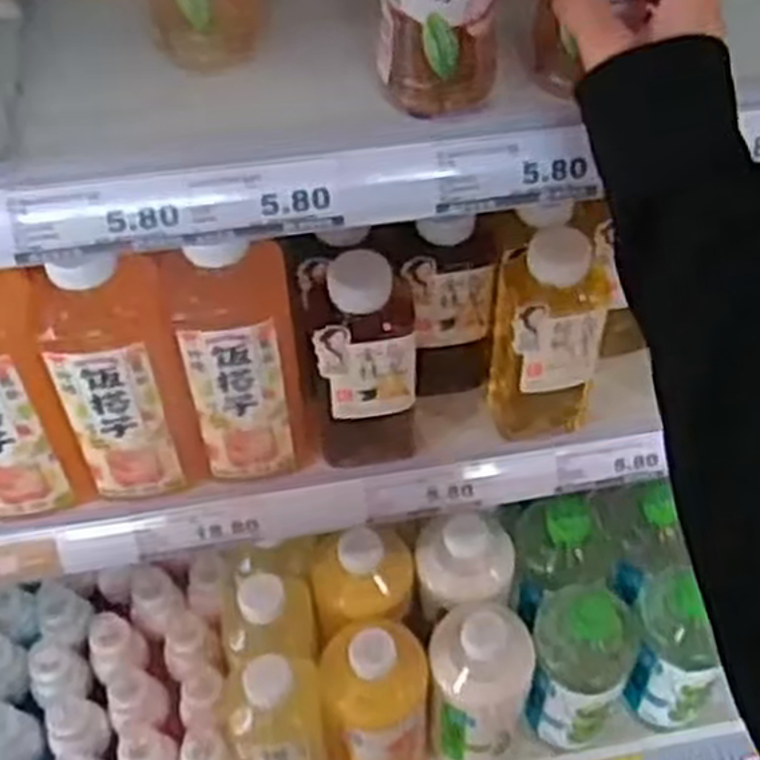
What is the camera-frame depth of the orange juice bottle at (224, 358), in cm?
71.2
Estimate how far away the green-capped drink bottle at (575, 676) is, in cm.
102.3
